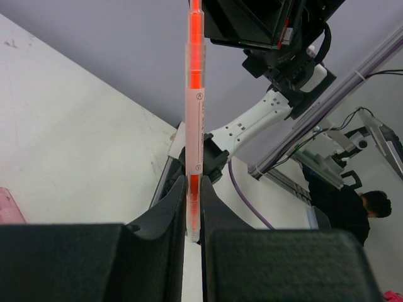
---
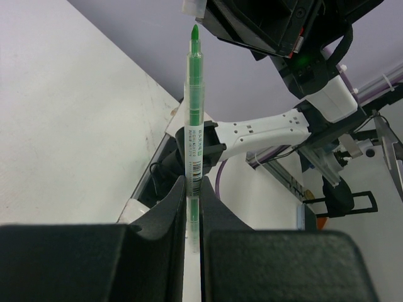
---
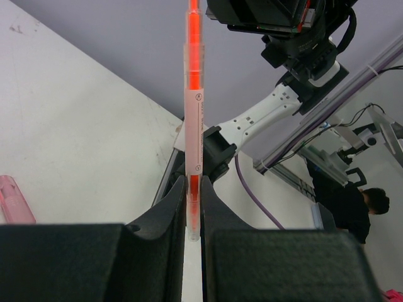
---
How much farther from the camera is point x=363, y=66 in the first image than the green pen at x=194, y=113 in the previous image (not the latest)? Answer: 496mm
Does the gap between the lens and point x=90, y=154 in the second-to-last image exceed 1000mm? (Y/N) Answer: N
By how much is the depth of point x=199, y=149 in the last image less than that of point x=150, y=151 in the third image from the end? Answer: 465mm
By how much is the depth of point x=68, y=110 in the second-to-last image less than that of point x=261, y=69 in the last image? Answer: 236mm
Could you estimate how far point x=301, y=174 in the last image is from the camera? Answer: 1041mm
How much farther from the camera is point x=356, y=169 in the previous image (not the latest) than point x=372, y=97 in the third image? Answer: 1420mm
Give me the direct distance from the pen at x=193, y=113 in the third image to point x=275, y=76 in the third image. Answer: 617mm
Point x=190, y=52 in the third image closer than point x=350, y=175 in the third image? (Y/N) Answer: Y
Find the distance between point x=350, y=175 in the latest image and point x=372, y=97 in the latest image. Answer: 940mm
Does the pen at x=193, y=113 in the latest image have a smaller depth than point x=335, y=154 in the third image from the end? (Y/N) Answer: Y
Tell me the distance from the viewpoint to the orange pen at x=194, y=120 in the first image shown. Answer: 127mm
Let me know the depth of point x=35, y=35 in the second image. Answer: 466mm
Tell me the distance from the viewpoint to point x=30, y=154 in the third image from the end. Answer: 401mm
